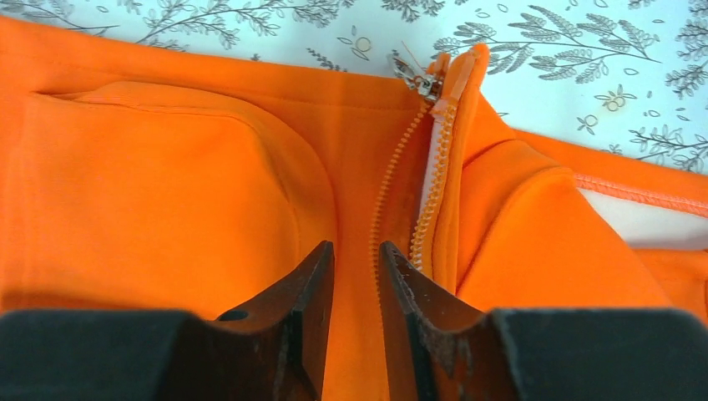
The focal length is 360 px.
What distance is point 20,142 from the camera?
17.5 cm

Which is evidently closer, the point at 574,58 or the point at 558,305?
the point at 558,305

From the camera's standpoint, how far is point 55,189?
178 mm

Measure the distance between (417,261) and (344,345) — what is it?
6.6cm

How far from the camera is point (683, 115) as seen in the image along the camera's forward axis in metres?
0.18

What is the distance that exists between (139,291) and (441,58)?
0.18 m

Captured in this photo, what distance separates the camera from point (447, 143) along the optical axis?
0.14 meters

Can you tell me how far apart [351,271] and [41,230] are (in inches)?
6.24

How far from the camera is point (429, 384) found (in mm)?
58

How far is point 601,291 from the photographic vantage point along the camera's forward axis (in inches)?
5.67

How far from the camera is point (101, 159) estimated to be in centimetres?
17.5

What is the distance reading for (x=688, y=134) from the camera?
0.578 ft

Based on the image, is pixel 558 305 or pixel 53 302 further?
pixel 53 302

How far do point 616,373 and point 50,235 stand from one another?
233 mm

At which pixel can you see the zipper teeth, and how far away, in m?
(387,184), 0.176 m

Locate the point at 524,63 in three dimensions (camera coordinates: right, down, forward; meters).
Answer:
(0.083, -0.070, 0.178)

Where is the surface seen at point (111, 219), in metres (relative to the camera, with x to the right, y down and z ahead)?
(-0.124, 0.007, 0.180)
